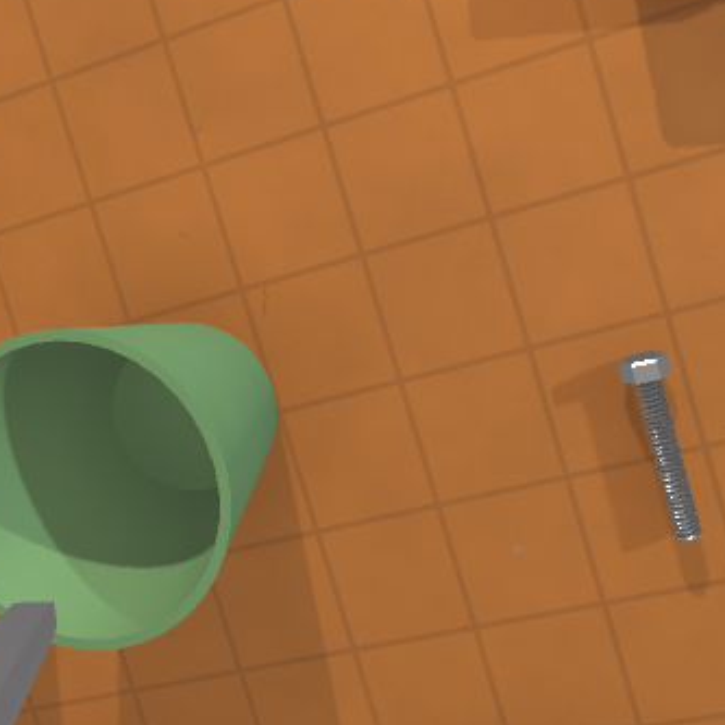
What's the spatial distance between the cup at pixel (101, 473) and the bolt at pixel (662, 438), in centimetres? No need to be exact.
I'd say 18 centimetres.
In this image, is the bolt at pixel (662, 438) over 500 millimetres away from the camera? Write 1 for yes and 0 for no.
0
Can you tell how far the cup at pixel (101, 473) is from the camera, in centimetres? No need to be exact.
The depth is 30 centimetres.
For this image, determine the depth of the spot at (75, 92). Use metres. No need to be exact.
About 0.30 metres from the camera.
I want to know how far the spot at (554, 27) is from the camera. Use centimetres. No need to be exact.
Estimated at 26 centimetres.
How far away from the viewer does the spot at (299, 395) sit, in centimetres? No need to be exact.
Close to 30 centimetres.
